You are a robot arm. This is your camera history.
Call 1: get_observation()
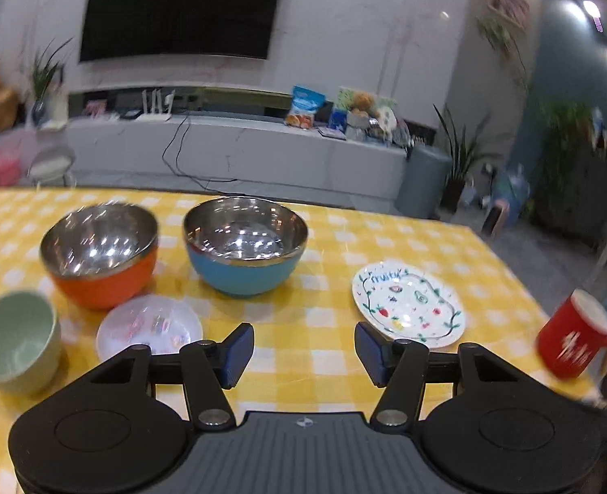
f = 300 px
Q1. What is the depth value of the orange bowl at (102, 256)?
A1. 25.3 centimeters

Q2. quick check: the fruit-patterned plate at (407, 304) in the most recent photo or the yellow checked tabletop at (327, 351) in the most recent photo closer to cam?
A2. the yellow checked tabletop

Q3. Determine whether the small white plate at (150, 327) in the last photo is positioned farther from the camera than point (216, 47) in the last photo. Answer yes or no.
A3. no

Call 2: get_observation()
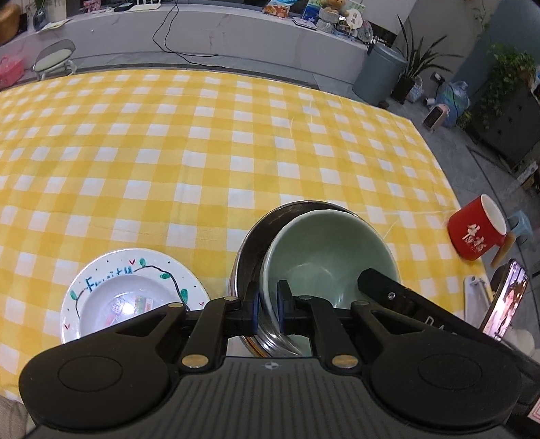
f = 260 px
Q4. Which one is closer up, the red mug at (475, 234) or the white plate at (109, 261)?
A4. the white plate

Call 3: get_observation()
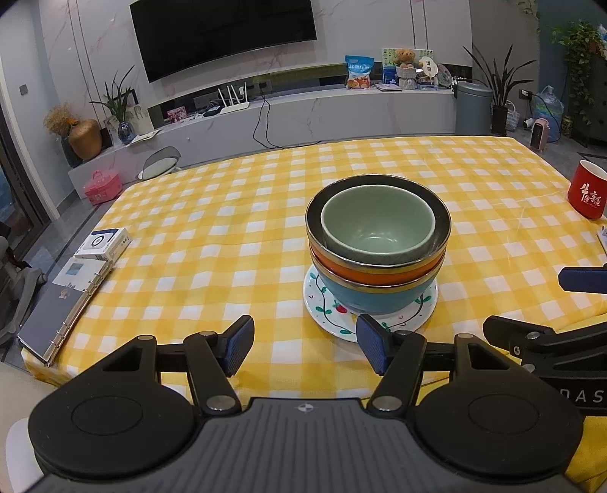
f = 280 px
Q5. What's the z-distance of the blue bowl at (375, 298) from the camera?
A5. 21.1 centimeters

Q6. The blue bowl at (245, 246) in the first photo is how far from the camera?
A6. 30.9 centimeters

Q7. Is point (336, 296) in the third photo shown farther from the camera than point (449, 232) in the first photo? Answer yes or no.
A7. no

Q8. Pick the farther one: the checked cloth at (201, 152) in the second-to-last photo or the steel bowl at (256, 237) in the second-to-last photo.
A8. the checked cloth

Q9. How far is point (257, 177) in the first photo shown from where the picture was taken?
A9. 157.7 centimeters

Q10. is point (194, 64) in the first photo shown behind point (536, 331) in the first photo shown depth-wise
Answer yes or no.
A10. yes

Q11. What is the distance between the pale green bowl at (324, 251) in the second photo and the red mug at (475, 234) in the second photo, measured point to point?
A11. 30.9 centimeters

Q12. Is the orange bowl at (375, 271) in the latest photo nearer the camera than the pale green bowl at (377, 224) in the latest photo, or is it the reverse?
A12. the orange bowl

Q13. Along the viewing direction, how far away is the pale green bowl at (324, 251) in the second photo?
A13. 16.8 centimeters

